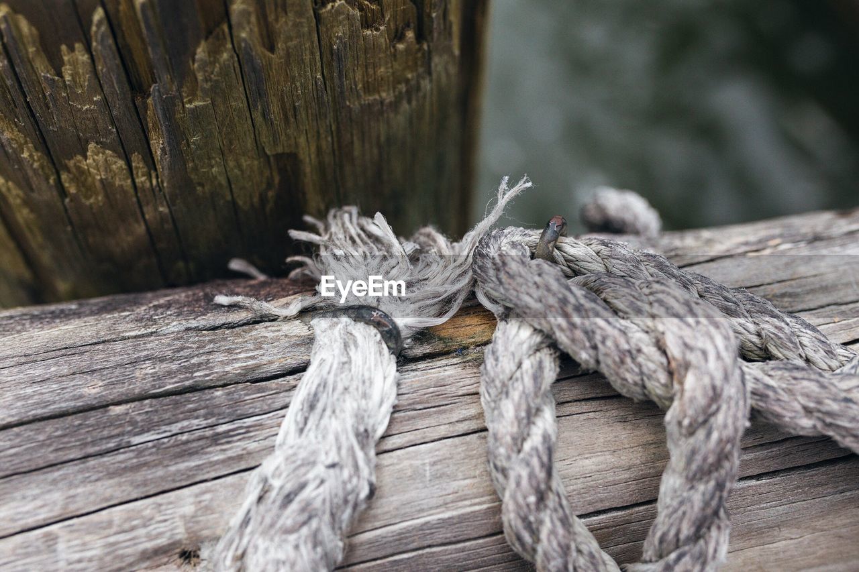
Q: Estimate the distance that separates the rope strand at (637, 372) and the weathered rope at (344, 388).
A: 3.3 in
